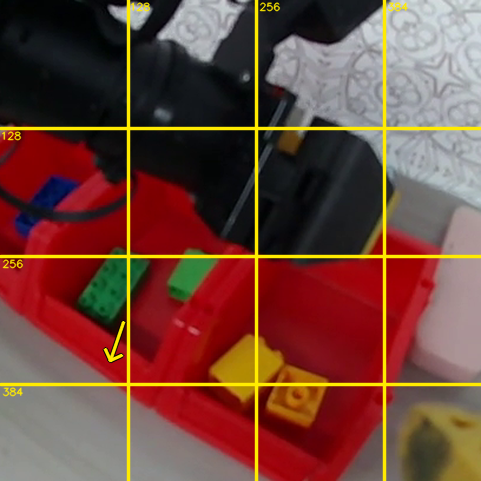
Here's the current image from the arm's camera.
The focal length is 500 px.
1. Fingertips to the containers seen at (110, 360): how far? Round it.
23 cm
